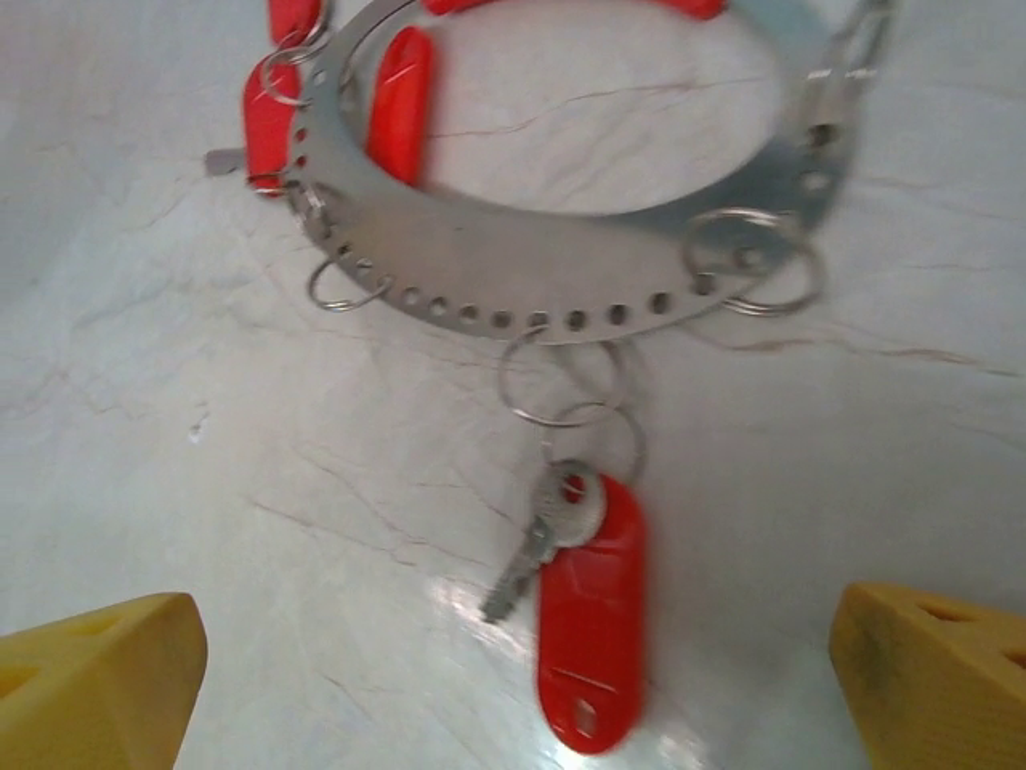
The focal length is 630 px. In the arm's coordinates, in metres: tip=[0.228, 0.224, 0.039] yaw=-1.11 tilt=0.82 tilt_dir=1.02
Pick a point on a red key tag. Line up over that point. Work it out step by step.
Red key tag: at (593, 584)
Where the gripper would land: (582, 605)
Error right in the image ≈ 0.003 m
Error up in the image ≈ 0.003 m
Image right, in the arm's axes = (cos(yaw), sin(yaw)) = (cos(-1.11), sin(-1.11)) = (0.445, -0.896)
Image up, in the arm's axes = (-sin(yaw), cos(yaw)) = (0.896, 0.445)
Move = error right × image right + error up × image up = 0.003 × (0.445, -0.896) + 0.003 × (0.896, 0.445) = (0.004, -0.001) m
Goal = tip + move = (0.228, 0.224) + (0.004, -0.001) = (0.232, 0.223) m
Length of the move = √(0.004² + (-0.001)²) = 0.004 m
Lined up to begin with (within 0.02 m)? 0.004 < 0.02, so yes
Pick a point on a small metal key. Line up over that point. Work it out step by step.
Small metal key: at (568, 501)
Where the gripper would land: (582, 605)
Error right in the image ≈ -0.003 m
Error up in the image ≈ 0.018 m
Image right, in the arm's axes = (cos(yaw), sin(yaw)) = (cos(-1.11), sin(-1.11)) = (0.445, -0.896)
Image up, in the arm's axes = (-sin(yaw), cos(yaw)) = (0.896, 0.445)
Move = error right × image right + error up × image up = -0.003 × (0.445, -0.896) + 0.018 × (0.896, 0.445) = (0.015, 0.011) m
Goal = tip + move = (0.228, 0.224) + (0.015, 0.011) = (0.243, 0.235) m
Length of the move = √(0.015² + 0.011²) = 0.019 m
Lined up to begin with (within 0.02 m)? 0.019 < 0.02, so yes
